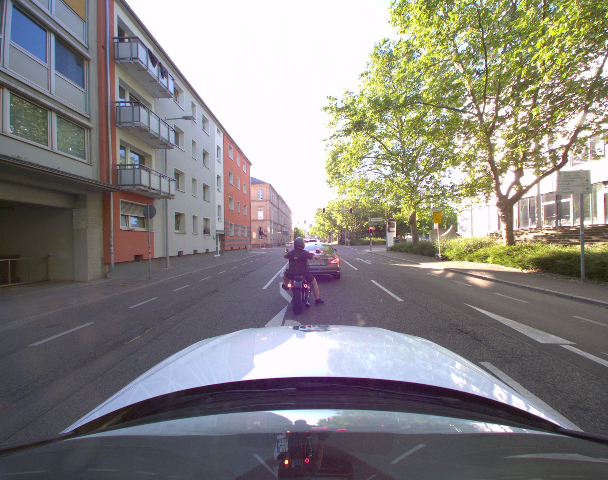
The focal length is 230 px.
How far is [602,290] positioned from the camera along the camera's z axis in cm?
613

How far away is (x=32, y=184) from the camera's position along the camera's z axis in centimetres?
715

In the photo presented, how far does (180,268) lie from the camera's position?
43.4ft

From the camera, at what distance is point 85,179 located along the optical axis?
7.90 meters

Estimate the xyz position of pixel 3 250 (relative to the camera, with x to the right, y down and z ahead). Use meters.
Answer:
(-12.17, 0.45, 9.09)

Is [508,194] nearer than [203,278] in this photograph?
No

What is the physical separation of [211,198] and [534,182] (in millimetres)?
20711

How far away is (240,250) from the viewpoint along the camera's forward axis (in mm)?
27370

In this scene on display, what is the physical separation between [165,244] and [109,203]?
4.06 metres

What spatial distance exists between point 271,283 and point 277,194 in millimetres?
52723

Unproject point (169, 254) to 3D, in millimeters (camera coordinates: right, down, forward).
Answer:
(-8296, 929, 13618)

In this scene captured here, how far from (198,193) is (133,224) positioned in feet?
21.1

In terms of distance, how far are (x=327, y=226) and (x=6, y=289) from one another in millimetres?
70138

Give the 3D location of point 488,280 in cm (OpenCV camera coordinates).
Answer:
(669, 153, 845)

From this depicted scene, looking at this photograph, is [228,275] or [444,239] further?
[444,239]

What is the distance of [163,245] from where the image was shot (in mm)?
13060

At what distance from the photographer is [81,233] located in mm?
8872

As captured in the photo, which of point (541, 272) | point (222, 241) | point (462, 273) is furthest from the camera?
point (222, 241)

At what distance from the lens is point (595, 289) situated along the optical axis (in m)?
6.23

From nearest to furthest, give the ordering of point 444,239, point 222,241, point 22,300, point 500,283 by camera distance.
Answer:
point 22,300
point 500,283
point 444,239
point 222,241

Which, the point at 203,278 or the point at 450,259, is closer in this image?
the point at 203,278

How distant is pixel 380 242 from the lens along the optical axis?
5157cm

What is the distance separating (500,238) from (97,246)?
65.0 feet
